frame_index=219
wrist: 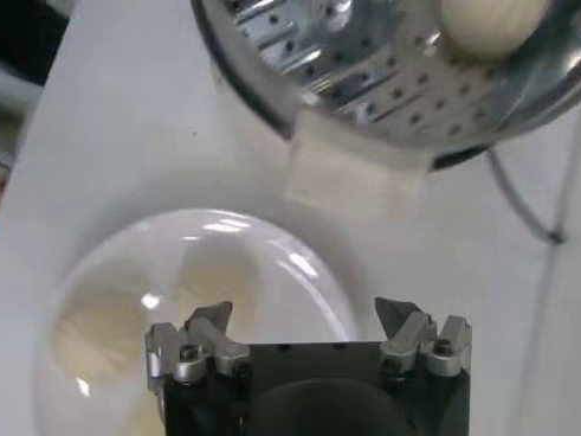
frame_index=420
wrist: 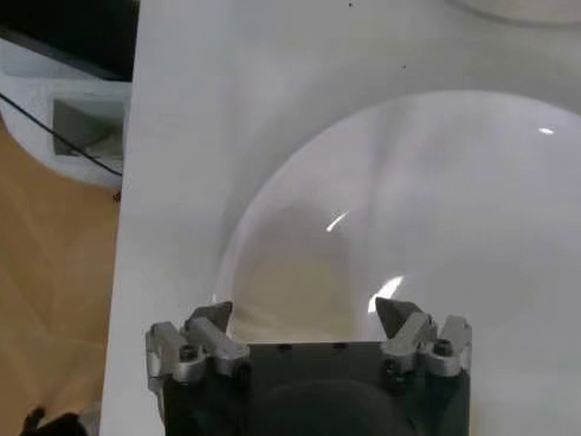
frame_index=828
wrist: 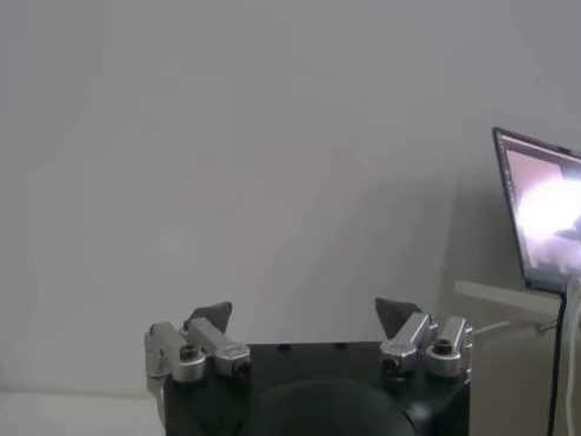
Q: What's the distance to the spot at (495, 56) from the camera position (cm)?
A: Close to 71.9 cm.
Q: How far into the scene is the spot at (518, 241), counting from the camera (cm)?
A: That's 53.3 cm.
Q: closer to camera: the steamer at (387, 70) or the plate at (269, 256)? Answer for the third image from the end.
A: The steamer is in front.
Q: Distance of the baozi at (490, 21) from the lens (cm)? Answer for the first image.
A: About 26.9 cm from the camera.
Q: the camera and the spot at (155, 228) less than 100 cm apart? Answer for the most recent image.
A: yes
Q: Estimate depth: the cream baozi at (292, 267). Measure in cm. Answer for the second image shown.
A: Approximately 26.5 cm.
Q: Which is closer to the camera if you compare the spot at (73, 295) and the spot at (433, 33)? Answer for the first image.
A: The nearer one is the spot at (433, 33).
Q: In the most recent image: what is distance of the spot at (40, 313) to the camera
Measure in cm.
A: Around 49.5 cm.
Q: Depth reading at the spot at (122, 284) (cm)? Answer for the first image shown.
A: Somewhere near 38.2 cm.
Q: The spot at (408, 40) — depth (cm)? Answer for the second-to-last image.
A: Around 27.9 cm.
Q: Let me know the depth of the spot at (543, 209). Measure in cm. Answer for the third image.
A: Estimated at 58.1 cm.
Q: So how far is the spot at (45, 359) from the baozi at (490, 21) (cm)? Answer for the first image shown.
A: Roughly 46.4 cm in a straight line.
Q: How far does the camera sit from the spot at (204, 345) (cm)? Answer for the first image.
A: Close to 16.1 cm.
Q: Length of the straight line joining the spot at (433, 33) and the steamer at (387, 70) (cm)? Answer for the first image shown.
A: Somewhere around 4.9 cm.
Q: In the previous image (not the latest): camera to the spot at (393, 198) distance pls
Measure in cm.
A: About 26.4 cm.
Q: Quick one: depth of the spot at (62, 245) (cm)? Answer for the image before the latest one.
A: Close to 111.5 cm.
